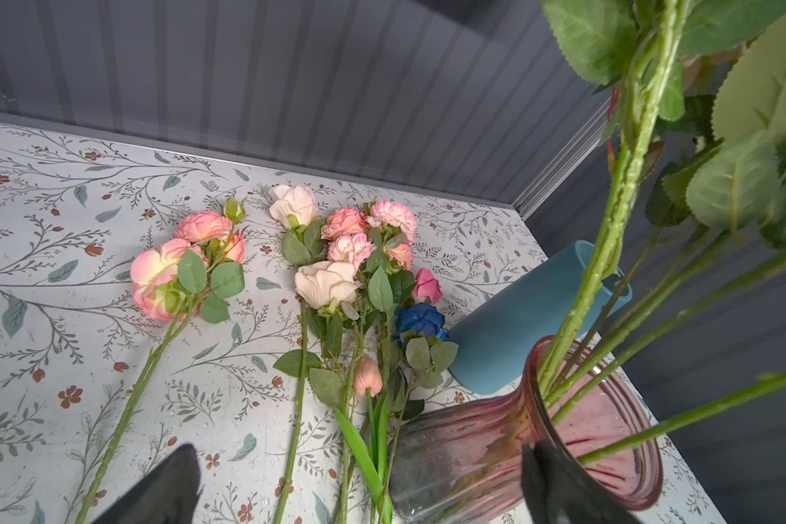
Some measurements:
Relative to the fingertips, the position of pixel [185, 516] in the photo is lower.
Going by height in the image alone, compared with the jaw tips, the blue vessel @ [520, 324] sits higher.
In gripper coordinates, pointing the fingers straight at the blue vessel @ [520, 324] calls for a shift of 0.17 metres to the right and 0.13 metres down.
